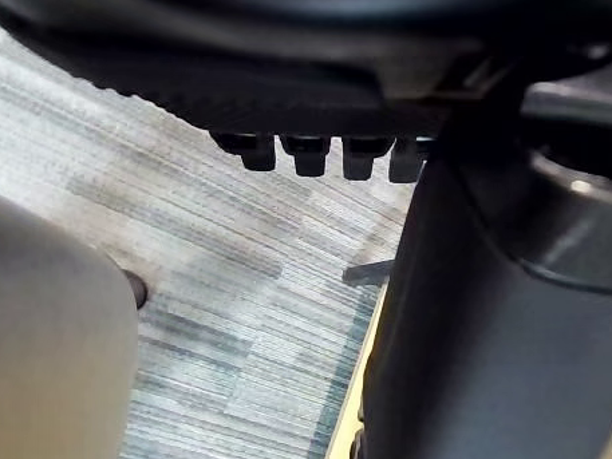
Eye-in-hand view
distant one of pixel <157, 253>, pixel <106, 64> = Pixel <157, 253>
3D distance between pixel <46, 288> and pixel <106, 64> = 17.1 centimetres
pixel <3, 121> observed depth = 52.0 centimetres
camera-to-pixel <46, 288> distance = 19.3 centimetres
